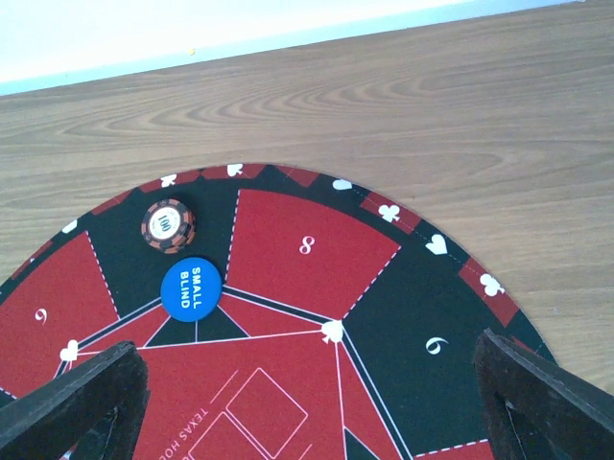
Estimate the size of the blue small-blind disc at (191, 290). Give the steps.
Real span: about 4.8 cm
Endpoints: (191, 257), (191, 321)
Span in the image = 321 - 257 = 64 px
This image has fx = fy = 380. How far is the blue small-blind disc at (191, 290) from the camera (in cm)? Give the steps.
Depth = focal length * real span / span in the image = 380 * 4.8 / 64 = 28.5 cm
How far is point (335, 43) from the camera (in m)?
0.338
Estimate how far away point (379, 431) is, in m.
0.231
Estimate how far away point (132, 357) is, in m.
0.089
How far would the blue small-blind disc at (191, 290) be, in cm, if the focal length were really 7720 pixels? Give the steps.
Depth = focal length * real span / span in the image = 7720 * 4.8 / 64 = 579.0 cm
